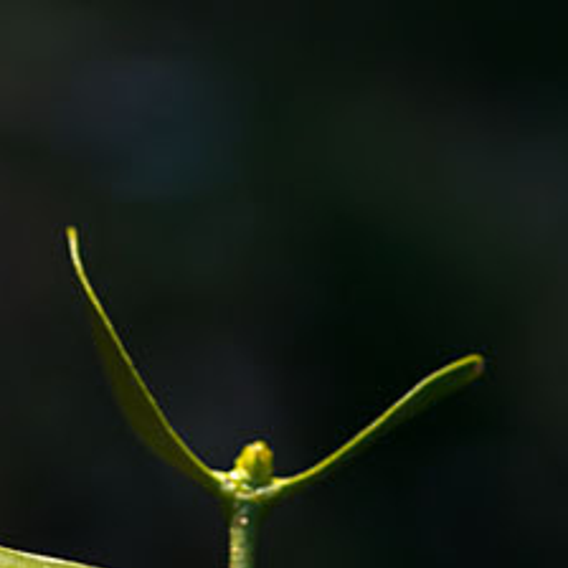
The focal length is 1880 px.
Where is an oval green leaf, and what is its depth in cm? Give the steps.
Location: (135, 389)
Edge pixels: (69, 229), (216, 495)
Size in the image = sqrt((216 - 69)^2 + (495 - 229)^2) = 304 px
Real size: about 2.7 cm
Distance from the camera = focal length * real size / size in the image = 1880 * 2.7 / 304 = 16.7 cm
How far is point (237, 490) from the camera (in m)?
0.174
